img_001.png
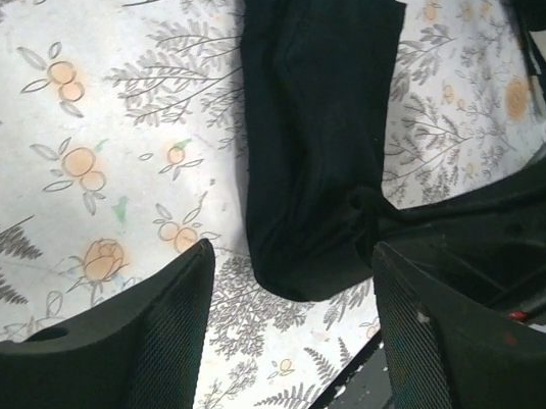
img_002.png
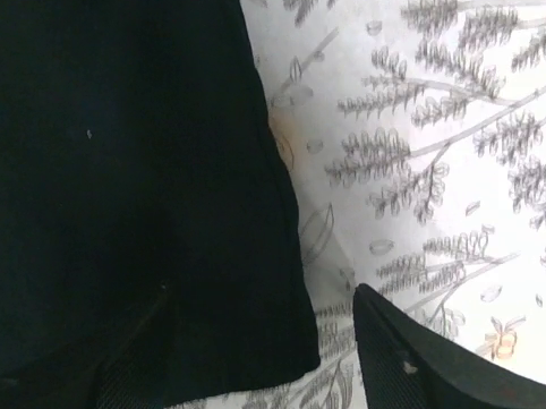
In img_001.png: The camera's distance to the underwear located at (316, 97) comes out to 23.7 cm.
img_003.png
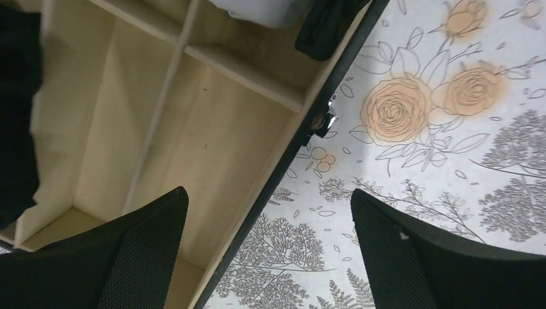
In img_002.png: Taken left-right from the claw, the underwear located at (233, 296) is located 1.1 cm left.
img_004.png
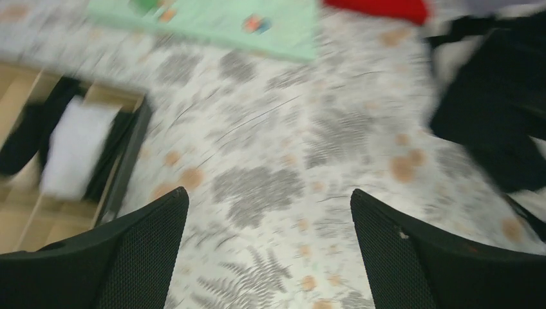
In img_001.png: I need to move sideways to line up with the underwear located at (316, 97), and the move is 1.0 cm right.
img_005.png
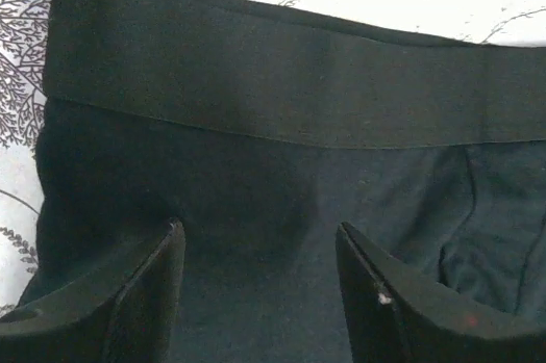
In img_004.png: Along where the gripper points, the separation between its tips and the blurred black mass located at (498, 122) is 9.7 cm.
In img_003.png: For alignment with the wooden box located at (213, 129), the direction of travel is left.
